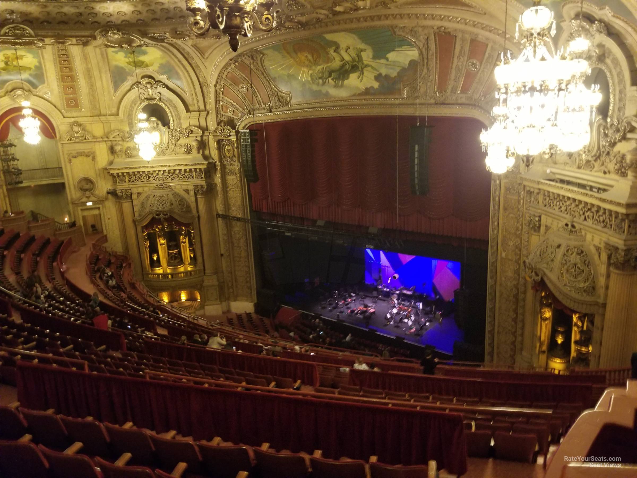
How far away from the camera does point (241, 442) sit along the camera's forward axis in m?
4.64

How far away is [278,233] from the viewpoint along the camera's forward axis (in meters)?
18.3

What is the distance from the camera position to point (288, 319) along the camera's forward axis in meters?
16.8

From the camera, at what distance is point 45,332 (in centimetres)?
691

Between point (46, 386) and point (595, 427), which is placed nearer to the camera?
point (595, 427)

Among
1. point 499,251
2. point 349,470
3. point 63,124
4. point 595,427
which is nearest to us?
point 595,427

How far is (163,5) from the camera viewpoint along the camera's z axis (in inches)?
442

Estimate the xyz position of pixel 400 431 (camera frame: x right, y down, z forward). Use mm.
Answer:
(730, 1719, 4164)

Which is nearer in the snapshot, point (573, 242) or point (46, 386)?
point (46, 386)

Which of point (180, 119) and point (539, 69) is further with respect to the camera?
point (180, 119)

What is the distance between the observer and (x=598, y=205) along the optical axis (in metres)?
7.92

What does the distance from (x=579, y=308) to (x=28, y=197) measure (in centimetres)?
1953

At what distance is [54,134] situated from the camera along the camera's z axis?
1638cm

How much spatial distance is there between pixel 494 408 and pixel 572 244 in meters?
5.19

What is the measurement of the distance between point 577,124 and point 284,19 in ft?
25.7

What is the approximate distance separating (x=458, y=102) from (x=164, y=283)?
12.0 m

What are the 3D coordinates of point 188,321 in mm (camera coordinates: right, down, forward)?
(-3241, 2052, 11633)

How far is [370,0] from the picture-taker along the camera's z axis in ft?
31.8

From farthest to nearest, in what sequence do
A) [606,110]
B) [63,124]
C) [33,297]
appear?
[63,124] > [33,297] > [606,110]

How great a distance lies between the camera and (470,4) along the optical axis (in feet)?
29.9

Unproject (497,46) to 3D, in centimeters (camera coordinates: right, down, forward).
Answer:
(389, -417, 1016)

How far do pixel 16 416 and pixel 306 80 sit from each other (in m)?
12.6

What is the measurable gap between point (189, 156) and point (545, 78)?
46.5 feet
